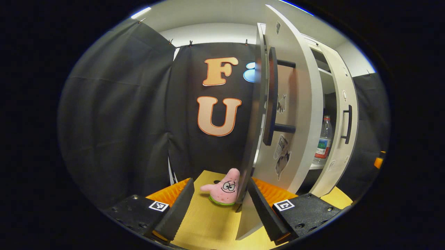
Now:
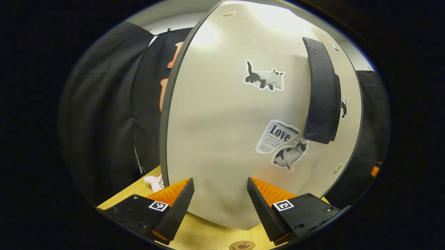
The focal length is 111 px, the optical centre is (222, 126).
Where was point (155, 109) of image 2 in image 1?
[190, 124]
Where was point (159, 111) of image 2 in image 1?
[196, 127]
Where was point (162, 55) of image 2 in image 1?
[192, 71]
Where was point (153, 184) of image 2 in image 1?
[213, 191]
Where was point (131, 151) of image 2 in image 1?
[164, 165]
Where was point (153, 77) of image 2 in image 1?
[185, 93]
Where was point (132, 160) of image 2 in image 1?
[166, 175]
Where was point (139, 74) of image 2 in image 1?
[170, 89]
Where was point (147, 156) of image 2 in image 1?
[181, 169]
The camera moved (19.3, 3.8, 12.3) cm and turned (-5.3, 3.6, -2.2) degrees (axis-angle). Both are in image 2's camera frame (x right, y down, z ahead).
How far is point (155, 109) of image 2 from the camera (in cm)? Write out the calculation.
Match in image 1: (190, 124)
Lens distortion: too large to triangulate
Depth ≈ 67.1 cm
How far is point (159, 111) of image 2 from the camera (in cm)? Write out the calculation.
Match in image 1: (196, 127)
Lens distortion: too large to triangulate
Depth ≈ 67.0 cm
